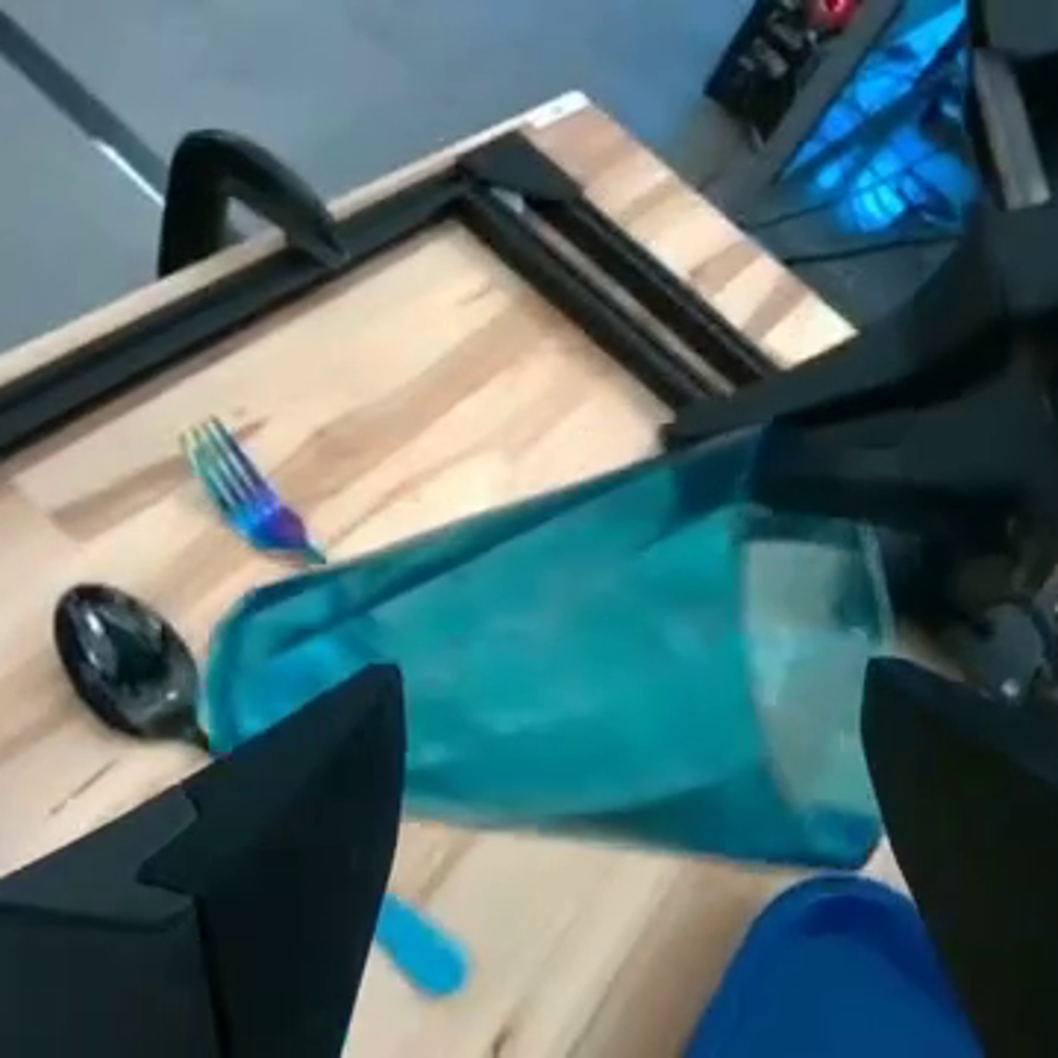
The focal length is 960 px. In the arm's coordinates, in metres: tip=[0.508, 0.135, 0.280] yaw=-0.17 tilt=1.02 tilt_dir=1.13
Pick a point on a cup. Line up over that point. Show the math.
Cup: at (539, 692)
Spot straight below the gripper: (251, 1038)
Gap right in the image ≈ 0.010 m
Gap up in the image ≈ 0.028 m
Image right, in the arm's axes = (cos(yaw), sin(yaw)) = (cos(-0.17), sin(-0.17)) = (0.986, -0.169)
Image up, in the arm's axes = (-sin(yaw), cos(yaw)) = (0.169, 0.986)
Move = gap right × image right + gap up × image up = 0.010 × (0.986, -0.169) + 0.028 × (0.169, 0.986) = (0.015, 0.026) m
Goal = tip + move = (0.508, 0.135) + (0.015, 0.026) = (0.523, 0.161) m
Distance to move = √(0.015² + 0.026²) = 0.030 m
Lined up to begin with (within 0.02 m)? 0.030 ≥ 0.02, so no
